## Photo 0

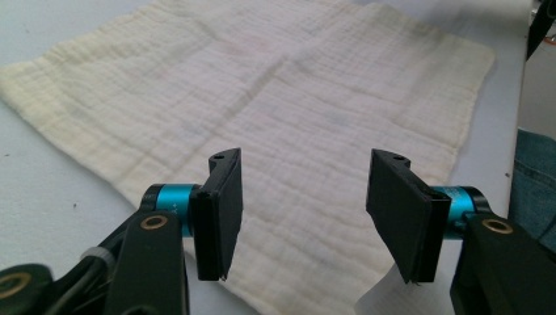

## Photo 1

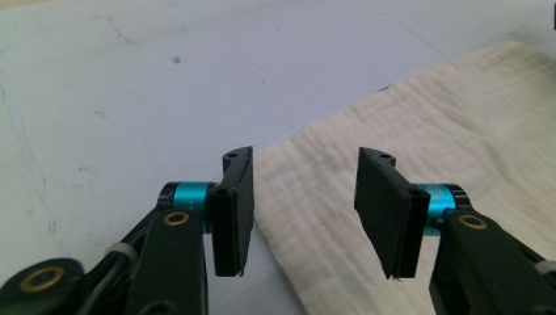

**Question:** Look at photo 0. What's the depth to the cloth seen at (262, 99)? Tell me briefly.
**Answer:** Estimated at 20.7 centimeters.

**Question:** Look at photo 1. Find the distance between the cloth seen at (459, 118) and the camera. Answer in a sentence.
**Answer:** It's 19.6 centimeters away.

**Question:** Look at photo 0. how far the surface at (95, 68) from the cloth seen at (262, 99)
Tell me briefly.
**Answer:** Somewhere around 13.1 centimeters.

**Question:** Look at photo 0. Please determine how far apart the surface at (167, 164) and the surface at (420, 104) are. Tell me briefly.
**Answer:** Roughly 18.5 centimeters in a straight line.

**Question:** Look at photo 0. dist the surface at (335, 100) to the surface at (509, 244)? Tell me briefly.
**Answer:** 16.2 centimeters

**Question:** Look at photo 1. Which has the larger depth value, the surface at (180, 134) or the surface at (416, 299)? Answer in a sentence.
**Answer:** The surface at (180, 134) is deeper.

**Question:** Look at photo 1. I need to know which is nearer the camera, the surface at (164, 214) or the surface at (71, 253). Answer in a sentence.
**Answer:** The nearer one is the surface at (164, 214).

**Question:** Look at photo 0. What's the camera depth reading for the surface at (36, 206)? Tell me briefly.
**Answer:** Roughly 14.8 centimeters from the viewpoint.

